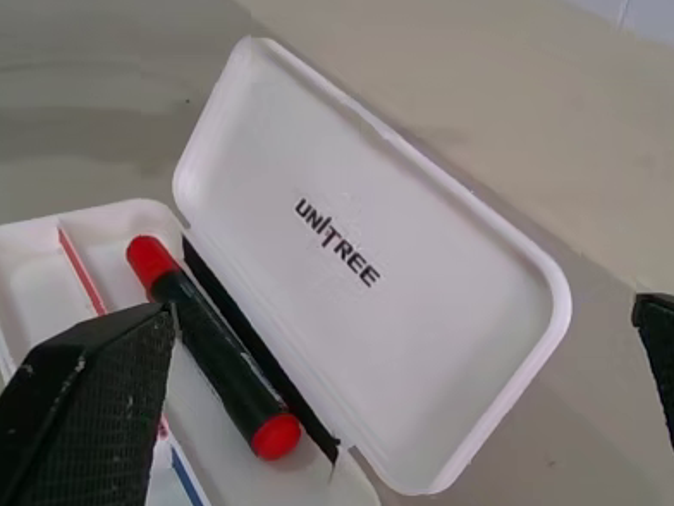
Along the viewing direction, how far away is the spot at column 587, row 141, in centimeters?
Around 49 centimeters.
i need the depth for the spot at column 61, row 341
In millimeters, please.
Around 78 millimeters.
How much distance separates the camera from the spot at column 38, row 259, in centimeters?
Around 31 centimeters.
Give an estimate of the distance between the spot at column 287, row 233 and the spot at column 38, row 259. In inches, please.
Around 6 inches.
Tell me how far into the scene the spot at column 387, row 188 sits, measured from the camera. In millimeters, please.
Around 208 millimeters.
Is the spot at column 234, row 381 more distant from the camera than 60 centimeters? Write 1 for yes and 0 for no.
0
